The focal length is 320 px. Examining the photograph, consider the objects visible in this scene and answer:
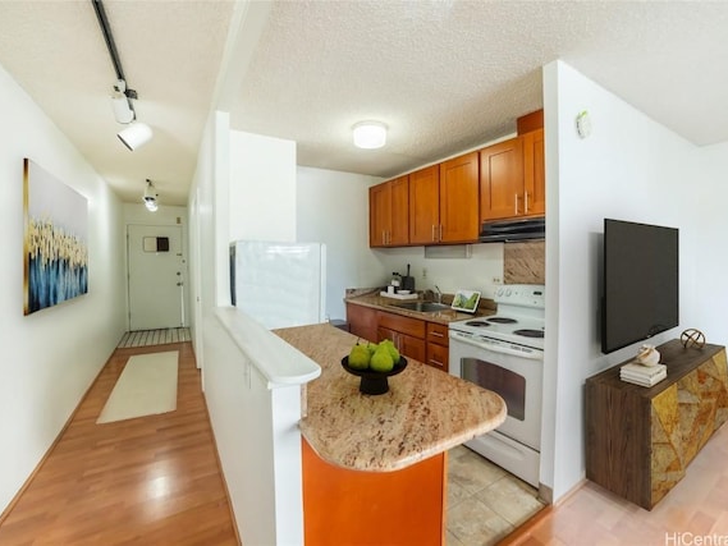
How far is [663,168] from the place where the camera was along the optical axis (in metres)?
2.42

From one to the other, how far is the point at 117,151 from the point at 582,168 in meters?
3.80

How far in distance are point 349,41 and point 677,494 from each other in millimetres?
2964

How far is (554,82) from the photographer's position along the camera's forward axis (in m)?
1.63

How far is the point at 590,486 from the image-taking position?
188 cm

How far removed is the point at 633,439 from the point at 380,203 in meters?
2.91

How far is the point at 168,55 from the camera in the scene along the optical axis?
159 cm

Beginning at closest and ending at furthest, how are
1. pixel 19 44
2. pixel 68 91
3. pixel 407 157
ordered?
pixel 19 44
pixel 68 91
pixel 407 157

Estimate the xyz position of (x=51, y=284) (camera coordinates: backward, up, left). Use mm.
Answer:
(-2206, -81, 2180)

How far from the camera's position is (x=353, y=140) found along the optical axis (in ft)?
8.71

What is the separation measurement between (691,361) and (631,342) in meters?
0.60

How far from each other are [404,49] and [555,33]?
2.18 feet

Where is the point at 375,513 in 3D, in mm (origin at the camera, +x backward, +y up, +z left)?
(-1010, -761, -36)

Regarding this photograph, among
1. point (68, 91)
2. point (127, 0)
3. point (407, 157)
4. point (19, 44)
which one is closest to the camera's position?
point (127, 0)

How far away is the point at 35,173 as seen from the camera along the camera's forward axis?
1987mm

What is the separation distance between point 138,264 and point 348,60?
18.6 ft

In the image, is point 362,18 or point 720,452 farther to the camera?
point 720,452

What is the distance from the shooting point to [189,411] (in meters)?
2.82

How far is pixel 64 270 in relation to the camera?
97.3 inches

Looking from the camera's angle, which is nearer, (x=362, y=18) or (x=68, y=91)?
(x=362, y=18)

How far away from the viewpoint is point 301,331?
76.9 inches

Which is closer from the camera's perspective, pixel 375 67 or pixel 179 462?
pixel 375 67

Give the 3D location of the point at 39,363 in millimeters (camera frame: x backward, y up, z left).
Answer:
(-2076, -597, 2136)
